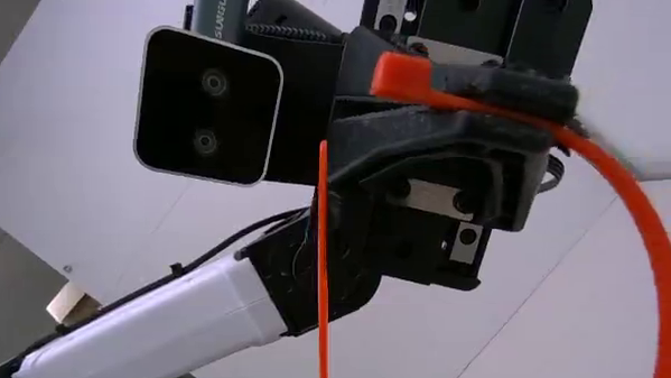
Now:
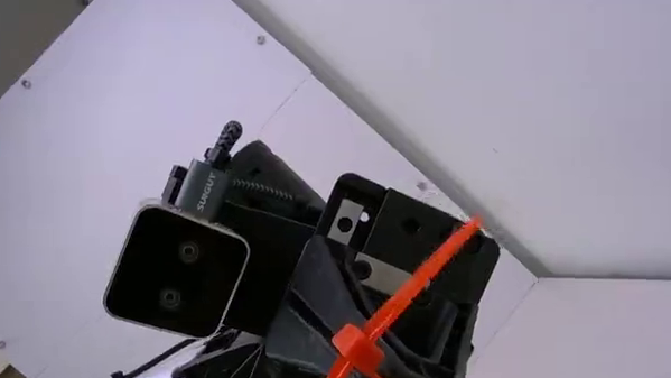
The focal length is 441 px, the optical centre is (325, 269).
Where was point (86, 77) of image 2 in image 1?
out of view
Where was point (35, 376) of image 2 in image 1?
[103, 296]
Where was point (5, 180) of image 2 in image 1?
[50, 102]
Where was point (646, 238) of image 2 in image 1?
out of view
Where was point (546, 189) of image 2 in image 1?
[652, 67]
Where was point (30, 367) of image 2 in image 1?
[97, 289]
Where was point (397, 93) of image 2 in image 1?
out of view
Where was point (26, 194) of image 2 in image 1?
[72, 116]
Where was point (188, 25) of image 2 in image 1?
out of view
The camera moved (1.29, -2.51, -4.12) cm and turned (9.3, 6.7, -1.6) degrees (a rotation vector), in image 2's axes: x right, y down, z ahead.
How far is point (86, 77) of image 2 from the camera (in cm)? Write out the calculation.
Same point in image 1: out of view, so can't triangulate
Estimated depth ≈ 80.5 cm
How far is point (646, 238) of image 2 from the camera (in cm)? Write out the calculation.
Same point in image 1: out of view, so can't triangulate
Estimated depth ≈ 59.3 cm
